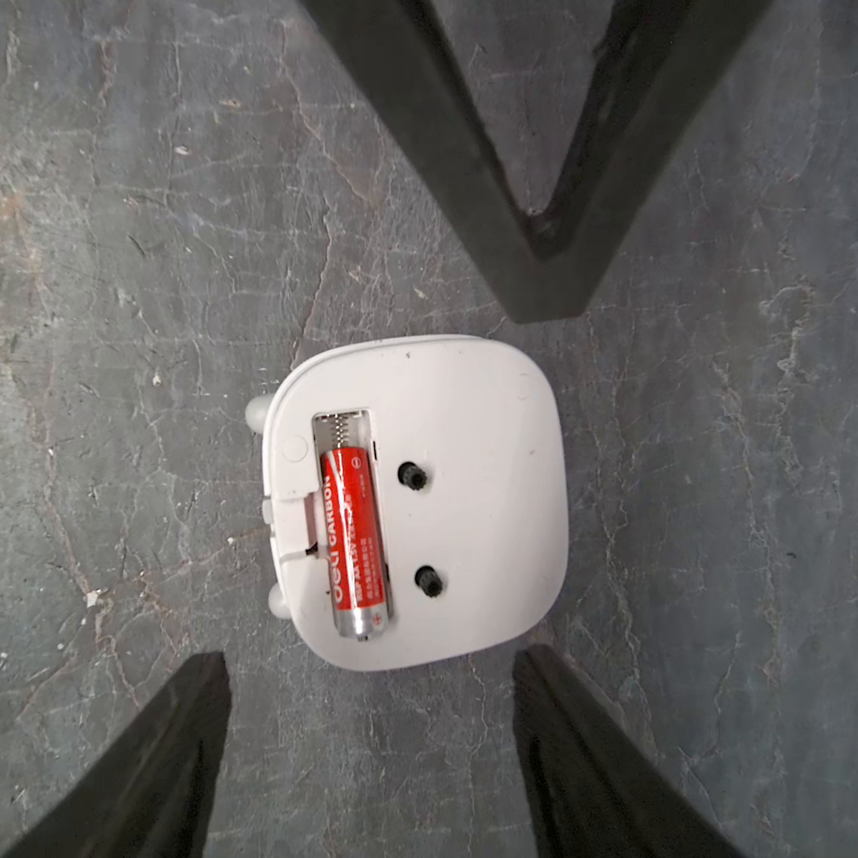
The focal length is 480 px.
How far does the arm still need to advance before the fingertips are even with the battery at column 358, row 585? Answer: 4.0 centimeters
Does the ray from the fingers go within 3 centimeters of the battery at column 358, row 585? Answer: yep
